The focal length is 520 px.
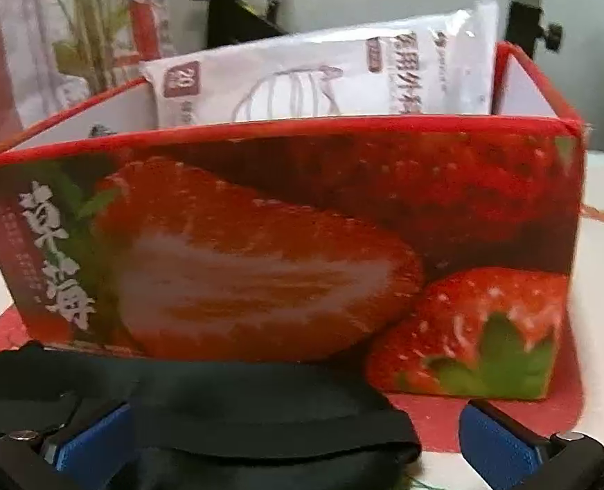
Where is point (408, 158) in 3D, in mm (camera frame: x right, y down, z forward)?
(36, -29, 172)

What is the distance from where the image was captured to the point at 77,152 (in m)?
0.21

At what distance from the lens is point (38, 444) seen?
0.300ft

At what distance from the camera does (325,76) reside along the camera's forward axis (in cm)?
35.4

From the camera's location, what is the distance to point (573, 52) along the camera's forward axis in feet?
3.31

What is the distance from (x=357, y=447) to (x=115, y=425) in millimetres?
96

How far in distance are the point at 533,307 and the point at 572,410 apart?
0.193ft

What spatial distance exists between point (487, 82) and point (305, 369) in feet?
0.72

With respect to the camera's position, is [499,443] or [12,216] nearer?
[499,443]

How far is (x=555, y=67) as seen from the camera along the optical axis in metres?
1.04

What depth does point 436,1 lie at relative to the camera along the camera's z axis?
41.57 inches

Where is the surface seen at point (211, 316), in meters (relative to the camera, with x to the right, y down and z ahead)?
(-0.042, 0.033, 0.234)

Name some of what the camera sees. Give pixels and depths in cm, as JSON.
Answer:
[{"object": "mask", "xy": [251, 421], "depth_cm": 19.6}, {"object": "box", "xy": [287, 249], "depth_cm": 20.4}]

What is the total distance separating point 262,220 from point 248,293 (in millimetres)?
37

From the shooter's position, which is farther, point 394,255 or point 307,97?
point 307,97

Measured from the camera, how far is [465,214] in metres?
0.17

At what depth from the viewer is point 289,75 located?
0.36 meters

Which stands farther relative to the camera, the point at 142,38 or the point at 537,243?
the point at 142,38
